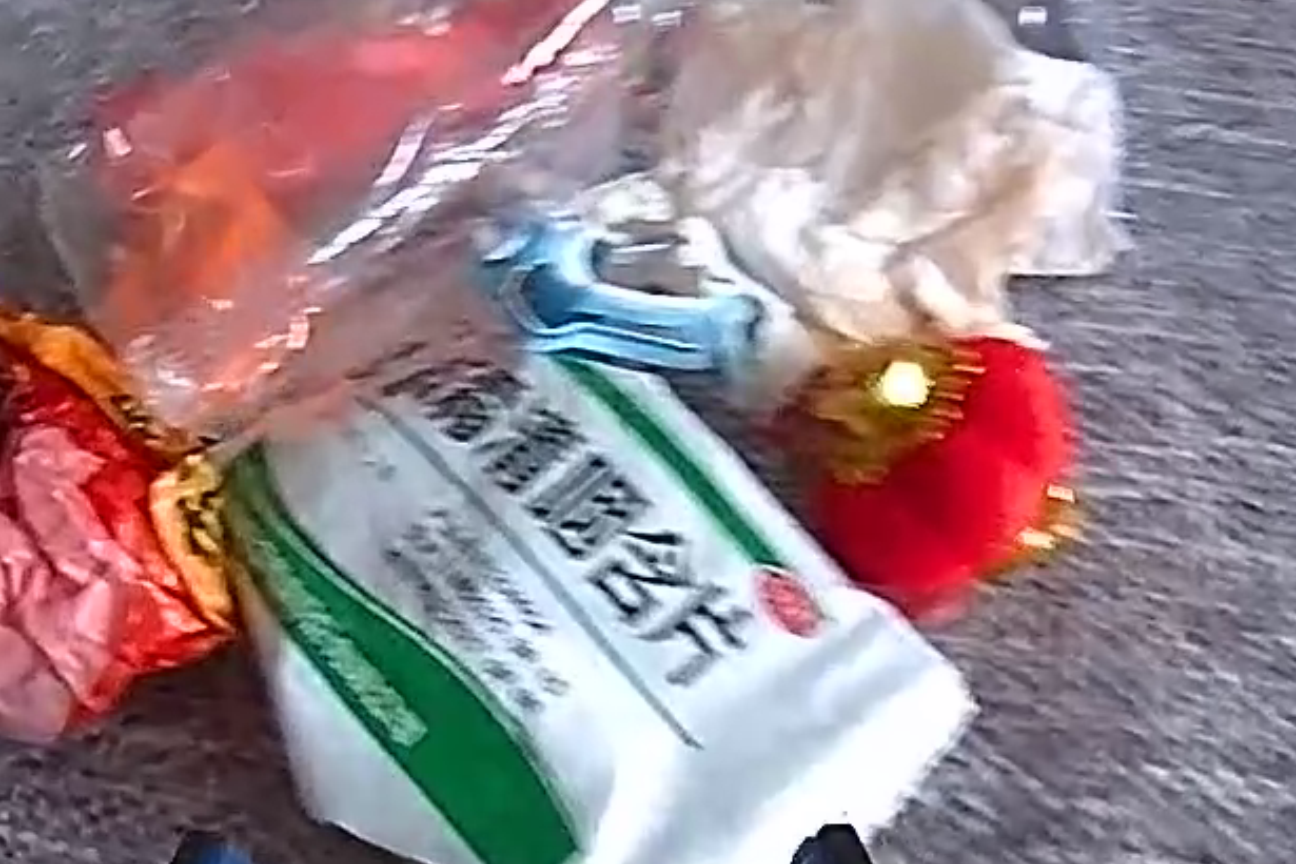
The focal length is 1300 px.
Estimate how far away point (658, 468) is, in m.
0.157
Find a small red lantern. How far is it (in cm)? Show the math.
Position in the image: (955, 447)
Endpoints: (871, 346), (1010, 570)
Apparent span = sqrt((1010 - 871)^2 + (570 - 346)^2) = 264 px
Real span: about 3.3 cm
Distance from the camera = focal length * real span / apparent span = 1300 * 3.3 / 264 = 16.2 cm
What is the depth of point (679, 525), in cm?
15.4
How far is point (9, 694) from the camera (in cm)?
15.9
